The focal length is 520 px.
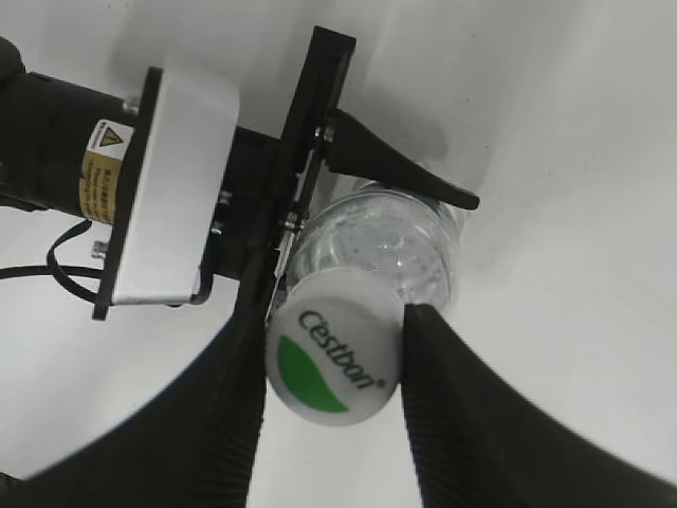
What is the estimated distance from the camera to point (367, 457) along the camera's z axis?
33.0cm

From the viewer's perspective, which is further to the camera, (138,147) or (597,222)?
(597,222)

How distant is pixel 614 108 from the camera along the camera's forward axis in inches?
10.72

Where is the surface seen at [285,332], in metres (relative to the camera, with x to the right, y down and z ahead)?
(-0.013, 0.023, 0.123)

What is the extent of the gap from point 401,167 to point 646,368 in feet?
0.600

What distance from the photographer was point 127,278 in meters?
0.166

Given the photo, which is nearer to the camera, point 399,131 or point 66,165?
point 66,165

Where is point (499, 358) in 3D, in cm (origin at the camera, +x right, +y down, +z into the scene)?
(9.4, 7.3, 30.8)

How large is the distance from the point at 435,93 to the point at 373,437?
21.1 centimetres

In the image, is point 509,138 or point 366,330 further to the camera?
point 509,138

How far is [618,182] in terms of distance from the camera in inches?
10.94

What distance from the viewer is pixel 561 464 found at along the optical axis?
0.207 ft

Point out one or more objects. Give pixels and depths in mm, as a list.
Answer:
- white cap (333,360): 122 mm

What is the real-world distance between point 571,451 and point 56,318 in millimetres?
367

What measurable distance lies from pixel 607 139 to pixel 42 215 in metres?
0.346

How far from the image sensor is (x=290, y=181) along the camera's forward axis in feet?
0.774

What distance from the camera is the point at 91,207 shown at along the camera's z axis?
0.778ft

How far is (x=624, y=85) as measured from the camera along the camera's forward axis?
0.884 feet
